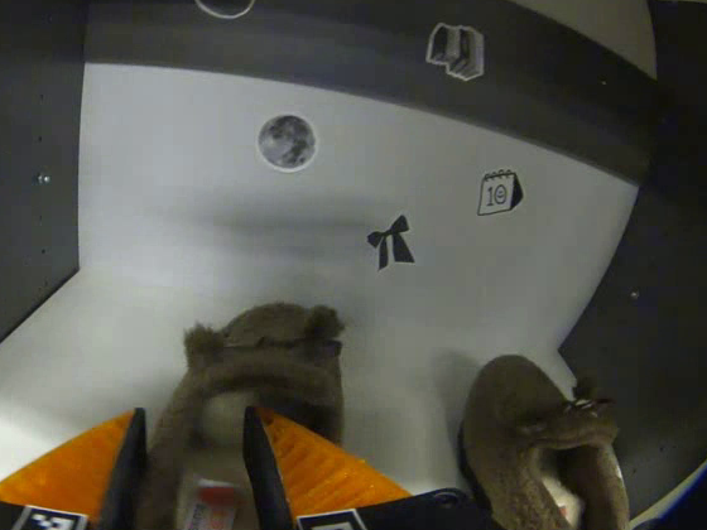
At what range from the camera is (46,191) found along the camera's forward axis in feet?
0.704

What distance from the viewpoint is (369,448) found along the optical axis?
0.251 m

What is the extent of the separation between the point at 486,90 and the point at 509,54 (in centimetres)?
4.3

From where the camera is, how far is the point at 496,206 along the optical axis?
0.331 metres

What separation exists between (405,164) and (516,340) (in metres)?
0.246

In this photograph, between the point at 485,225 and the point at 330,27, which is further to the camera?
the point at 485,225

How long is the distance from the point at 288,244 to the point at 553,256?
260 millimetres

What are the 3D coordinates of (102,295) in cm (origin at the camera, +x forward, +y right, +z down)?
(28.4, -20.3, 3.2)

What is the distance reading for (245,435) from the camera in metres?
0.130

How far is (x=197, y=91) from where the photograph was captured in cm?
24.7

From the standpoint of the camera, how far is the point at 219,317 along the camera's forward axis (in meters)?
0.316

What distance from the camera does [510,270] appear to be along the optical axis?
0.366 m

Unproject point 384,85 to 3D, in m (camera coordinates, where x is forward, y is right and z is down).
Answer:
(0.268, 0.031, -0.144)

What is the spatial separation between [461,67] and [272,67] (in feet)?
0.472

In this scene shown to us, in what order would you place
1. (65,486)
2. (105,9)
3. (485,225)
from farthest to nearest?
(485,225) > (105,9) > (65,486)

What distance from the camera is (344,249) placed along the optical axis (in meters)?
0.330

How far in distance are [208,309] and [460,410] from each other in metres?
0.232

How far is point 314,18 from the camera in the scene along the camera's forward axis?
0.235 meters

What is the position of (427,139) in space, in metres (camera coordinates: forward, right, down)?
(0.294, 0.062, -0.105)

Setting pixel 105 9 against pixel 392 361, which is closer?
pixel 105 9

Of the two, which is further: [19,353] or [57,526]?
[19,353]

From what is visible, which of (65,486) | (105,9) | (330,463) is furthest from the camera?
(105,9)

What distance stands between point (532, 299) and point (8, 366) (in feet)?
1.492
